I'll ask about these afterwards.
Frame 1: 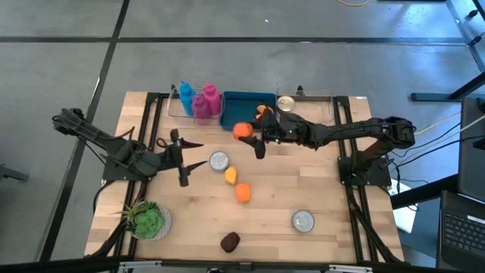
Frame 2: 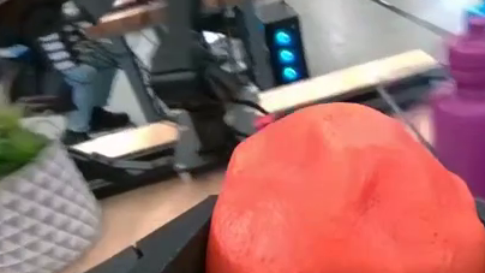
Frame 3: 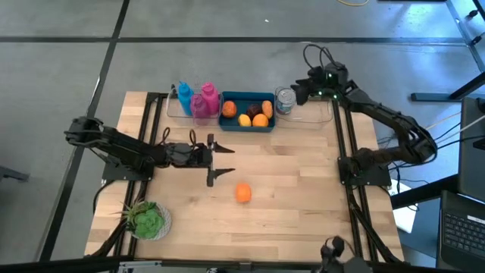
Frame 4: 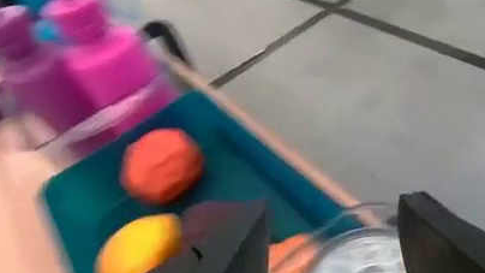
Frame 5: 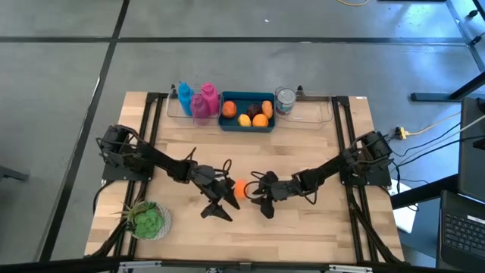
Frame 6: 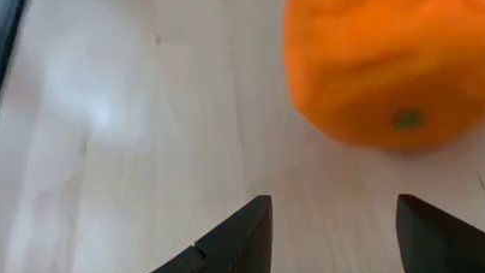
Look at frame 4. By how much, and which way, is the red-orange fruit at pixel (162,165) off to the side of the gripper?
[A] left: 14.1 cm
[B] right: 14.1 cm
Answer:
A
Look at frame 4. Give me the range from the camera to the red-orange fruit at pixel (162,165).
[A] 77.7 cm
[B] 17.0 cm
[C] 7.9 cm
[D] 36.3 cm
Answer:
D
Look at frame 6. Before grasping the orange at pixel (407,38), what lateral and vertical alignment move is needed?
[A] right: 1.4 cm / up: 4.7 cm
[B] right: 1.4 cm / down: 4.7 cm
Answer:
A
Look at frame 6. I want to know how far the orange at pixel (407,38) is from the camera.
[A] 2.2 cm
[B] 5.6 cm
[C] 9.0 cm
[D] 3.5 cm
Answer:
C
